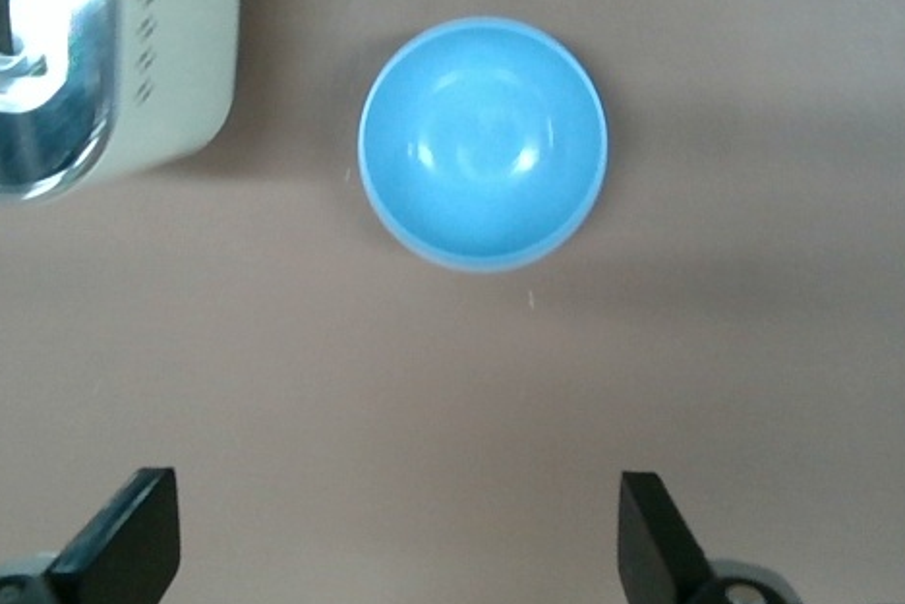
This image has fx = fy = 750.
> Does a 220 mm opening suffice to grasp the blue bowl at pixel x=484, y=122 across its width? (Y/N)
Y.
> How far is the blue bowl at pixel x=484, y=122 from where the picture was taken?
Its depth is about 436 mm.
